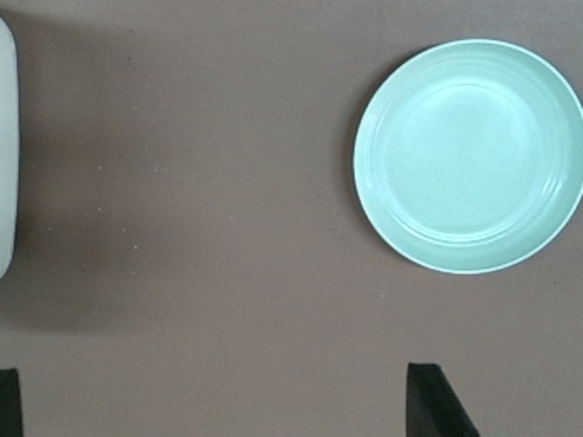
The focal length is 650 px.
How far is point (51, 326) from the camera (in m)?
0.582
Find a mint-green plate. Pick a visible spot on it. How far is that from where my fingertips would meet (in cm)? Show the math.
Where the fingertips would meet: at (218, 381), depth ≈ 16.4 cm
Mint-green plate: at (472, 143), depth ≈ 55.6 cm
Forward = object depth - fingertip depth = 55.6 - 16.4 = 39.2 cm
Right of the fingertips ≈ 19.3 cm
Down from the fingertips ≈ -5.5 cm
Straight-line distance = √(forward² + right² + down²) = √(39.2² + 19.3² + (-5.5)²) = 44.0 cm
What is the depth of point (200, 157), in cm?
56.3
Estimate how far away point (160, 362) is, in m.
0.588
